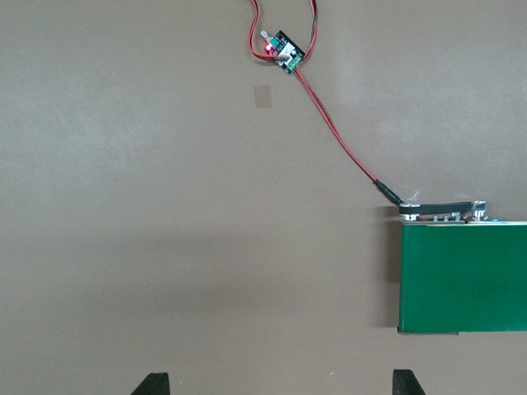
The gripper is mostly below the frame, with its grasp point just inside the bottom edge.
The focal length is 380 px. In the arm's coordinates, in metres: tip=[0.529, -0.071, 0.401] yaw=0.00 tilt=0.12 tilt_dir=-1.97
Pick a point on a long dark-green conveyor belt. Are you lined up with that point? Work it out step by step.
Long dark-green conveyor belt: at (509, 277)
Going straight down, the gripper lands at: (313, 225)
Gap right in the image ~ 0.262 m
Gap up in the image ~ -0.062 m
Image right, in the arm's axes = (cos(yaw), sin(yaw)) = (cos(0.00), sin(0.00)) = (1.000, 0.000)
Image up, in the arm's axes = (-sin(yaw), cos(yaw)) = (0.000, 1.000)
Move = gap right * image right + gap up * image up = 0.262 * (1.000, 0.000) + (-0.062) * (0.000, 1.000) = (0.262, -0.062) m
New position = tip + move = (0.529, -0.071) + (0.262, -0.062) = (0.791, -0.133) m
Length of the move = sqrt(0.262**2 + (-0.062)**2) = 0.269 m
Lined up (within 0.02 m)? 0.269 >= 0.02, so no
